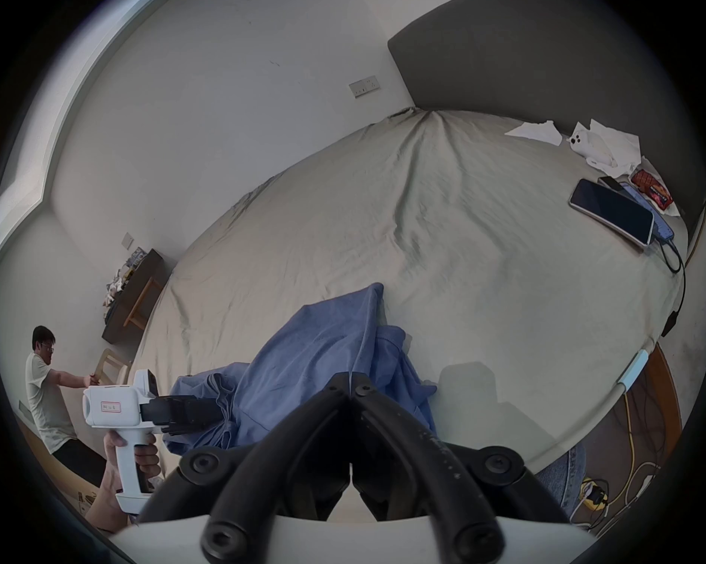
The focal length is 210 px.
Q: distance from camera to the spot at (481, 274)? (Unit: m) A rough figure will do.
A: roughly 0.22 m
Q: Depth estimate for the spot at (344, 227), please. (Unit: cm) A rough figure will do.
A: roughly 41 cm
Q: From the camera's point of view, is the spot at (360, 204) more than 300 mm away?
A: yes
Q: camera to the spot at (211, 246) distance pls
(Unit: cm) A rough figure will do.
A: roughly 89 cm
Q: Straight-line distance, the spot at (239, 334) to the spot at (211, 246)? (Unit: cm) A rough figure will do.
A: roughly 78 cm
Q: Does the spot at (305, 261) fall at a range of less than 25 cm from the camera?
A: no
